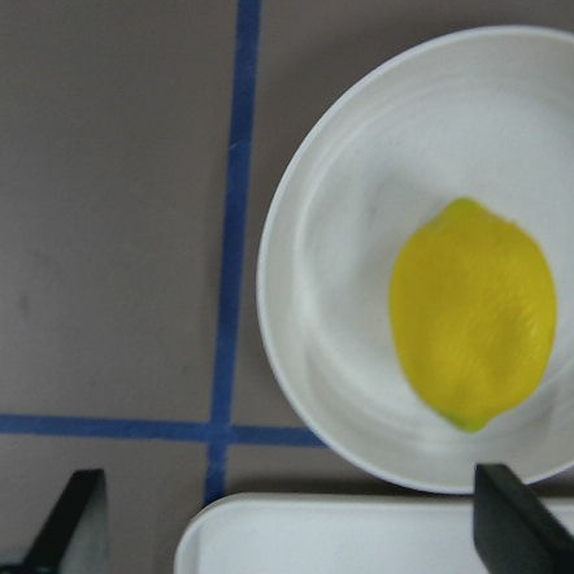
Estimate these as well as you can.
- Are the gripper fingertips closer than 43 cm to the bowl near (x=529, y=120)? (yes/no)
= yes
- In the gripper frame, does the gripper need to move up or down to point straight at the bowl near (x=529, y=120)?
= up
